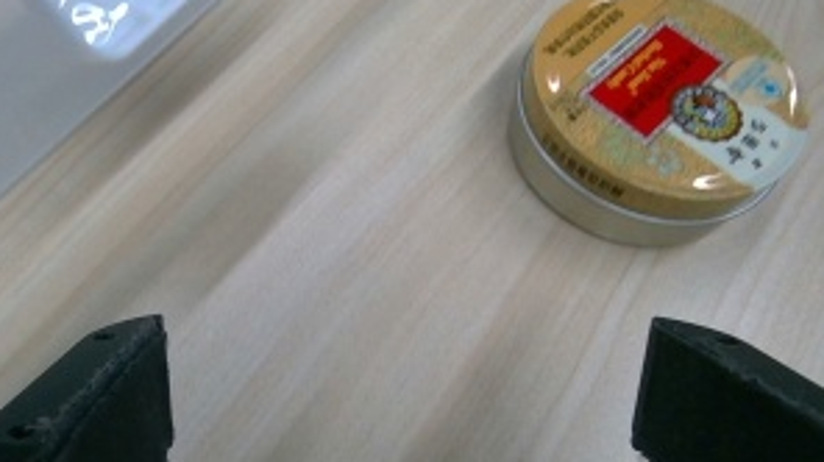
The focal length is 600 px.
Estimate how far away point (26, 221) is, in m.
0.15
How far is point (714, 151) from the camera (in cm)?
14.3
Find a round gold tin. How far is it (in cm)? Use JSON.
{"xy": [661, 121], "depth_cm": 14.6}
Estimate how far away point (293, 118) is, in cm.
17.0
